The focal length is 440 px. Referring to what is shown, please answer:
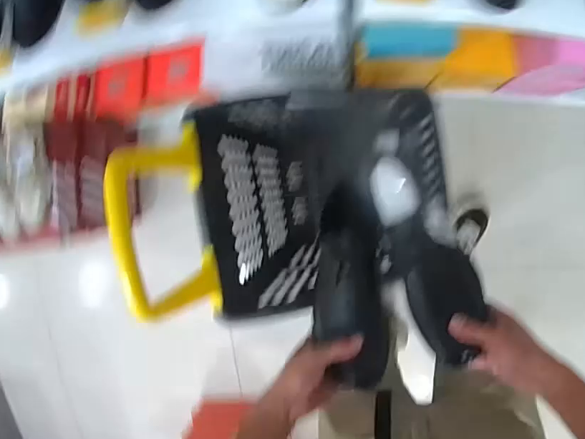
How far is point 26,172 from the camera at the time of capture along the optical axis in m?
0.89

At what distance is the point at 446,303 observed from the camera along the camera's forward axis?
48.8 centimetres

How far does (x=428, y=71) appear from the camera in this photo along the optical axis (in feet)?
2.98

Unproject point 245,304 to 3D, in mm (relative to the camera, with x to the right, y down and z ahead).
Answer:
(-91, 155, 816)

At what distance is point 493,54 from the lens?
0.93 m

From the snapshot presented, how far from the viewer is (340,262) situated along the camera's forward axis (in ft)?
1.79

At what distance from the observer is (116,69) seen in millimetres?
1042

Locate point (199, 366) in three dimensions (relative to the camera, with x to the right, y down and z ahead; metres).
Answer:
(-0.333, 0.477, 1.409)

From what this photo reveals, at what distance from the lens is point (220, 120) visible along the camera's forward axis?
789 millimetres

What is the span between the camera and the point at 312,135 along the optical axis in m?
1.22

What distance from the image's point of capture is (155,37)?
0.99 metres
